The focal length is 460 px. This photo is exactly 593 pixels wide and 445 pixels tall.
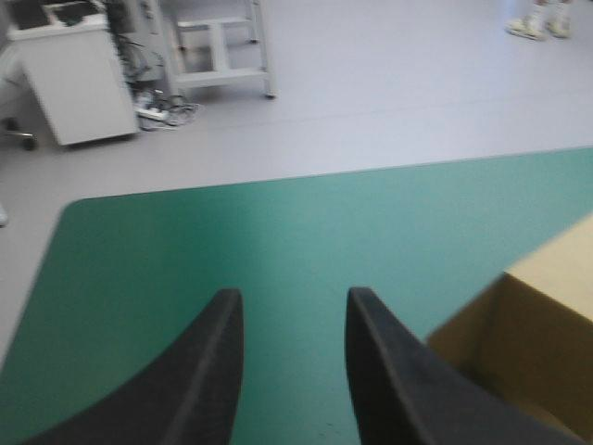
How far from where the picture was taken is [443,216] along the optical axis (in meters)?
0.69

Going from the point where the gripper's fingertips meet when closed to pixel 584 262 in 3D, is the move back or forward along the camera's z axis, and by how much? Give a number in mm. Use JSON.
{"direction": "forward", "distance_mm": 247}

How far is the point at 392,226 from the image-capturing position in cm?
68.0

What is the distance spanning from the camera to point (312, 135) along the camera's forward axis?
2.67 meters

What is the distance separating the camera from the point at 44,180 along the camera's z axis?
2.51 meters

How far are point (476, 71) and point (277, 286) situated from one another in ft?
9.83

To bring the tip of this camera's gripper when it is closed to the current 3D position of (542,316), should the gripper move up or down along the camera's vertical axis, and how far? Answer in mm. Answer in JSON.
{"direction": "down", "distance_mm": 59}

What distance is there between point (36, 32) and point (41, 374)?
2.22 meters

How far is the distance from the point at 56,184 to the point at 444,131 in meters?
2.15

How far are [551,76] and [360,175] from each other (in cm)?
285.2

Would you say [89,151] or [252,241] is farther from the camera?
[89,151]

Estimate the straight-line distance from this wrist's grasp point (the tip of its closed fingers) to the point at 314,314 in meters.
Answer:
0.47

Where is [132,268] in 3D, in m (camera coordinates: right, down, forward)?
(-0.229, 0.098, 0.658)

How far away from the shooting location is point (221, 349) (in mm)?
91

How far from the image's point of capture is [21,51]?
2284 millimetres

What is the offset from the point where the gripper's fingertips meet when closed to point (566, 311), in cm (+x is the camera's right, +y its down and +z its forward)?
(19.8, 5.0, 21.8)

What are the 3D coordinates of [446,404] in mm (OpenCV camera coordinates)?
(23, 30, 68)

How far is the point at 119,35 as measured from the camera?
9.607ft

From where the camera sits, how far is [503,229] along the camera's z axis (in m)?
0.66

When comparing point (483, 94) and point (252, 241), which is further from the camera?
point (483, 94)

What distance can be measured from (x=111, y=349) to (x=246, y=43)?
3404mm

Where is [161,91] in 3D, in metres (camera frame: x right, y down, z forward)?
(-0.907, -0.750, 3.183)

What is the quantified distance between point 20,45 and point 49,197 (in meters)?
0.75

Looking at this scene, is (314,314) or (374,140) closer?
(314,314)

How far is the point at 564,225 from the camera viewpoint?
65.4 centimetres
